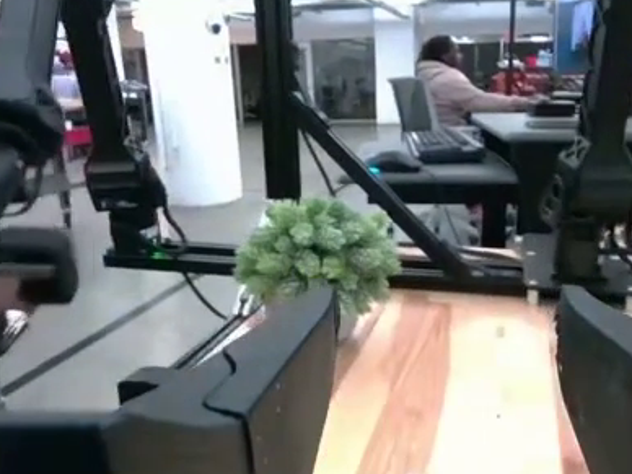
### Measure the straight-line distance from point (256, 450) to point (316, 435). Measure in inches. Number only.
1.2

### Could you estimate how far point (316, 435) is from the camera (inches)? Number only.
3.6

### Distance of point (113, 344) from the lens (inches)? Number only.
94.5

### Which sits closer to the camera, point (173, 157) or point (256, 450), in this frame?
point (256, 450)

